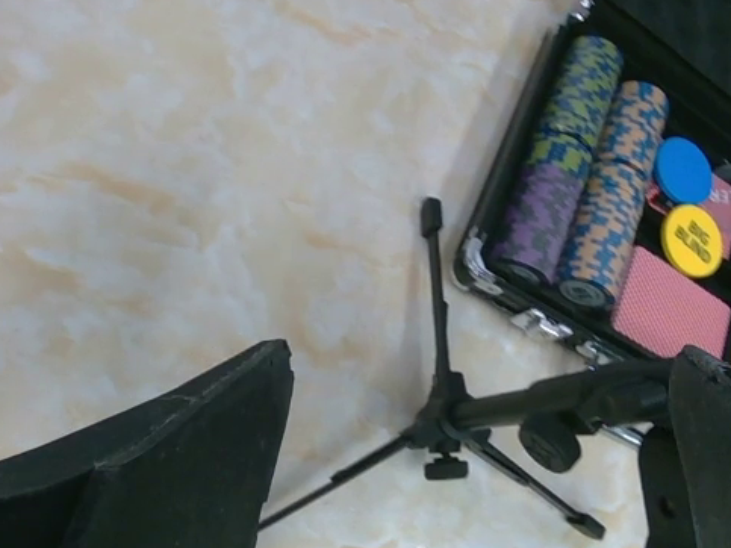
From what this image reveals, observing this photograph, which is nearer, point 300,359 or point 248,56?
point 300,359

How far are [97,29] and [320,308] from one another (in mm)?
177

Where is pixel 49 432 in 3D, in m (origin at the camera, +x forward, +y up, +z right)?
(0.299, -0.067, -0.131)

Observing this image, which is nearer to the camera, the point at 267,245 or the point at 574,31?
the point at 267,245

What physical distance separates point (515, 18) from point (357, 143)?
0.534ft

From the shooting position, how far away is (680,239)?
411mm

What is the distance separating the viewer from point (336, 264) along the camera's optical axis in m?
0.36

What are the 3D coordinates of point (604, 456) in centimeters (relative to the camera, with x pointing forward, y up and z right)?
(37.9, -11.1, 14.5)

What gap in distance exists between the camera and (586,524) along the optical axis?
0.35 metres

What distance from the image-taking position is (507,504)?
353 mm

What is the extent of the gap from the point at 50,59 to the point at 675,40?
1.240 feet

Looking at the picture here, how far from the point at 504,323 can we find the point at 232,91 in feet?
0.65

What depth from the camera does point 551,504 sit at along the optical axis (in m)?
0.35

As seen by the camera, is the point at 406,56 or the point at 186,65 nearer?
the point at 186,65

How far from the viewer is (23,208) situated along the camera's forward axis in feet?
1.05

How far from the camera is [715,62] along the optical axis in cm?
42.8

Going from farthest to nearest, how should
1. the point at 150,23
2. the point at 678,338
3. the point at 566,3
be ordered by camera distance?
the point at 566,3 → the point at 678,338 → the point at 150,23

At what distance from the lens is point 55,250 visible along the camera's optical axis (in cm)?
31.8

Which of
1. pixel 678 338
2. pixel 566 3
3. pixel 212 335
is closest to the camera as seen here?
pixel 212 335

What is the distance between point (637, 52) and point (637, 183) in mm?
107

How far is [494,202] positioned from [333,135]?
0.10m

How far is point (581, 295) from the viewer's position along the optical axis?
1.213ft

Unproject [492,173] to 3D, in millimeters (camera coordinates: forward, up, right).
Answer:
(375, 59, 75)
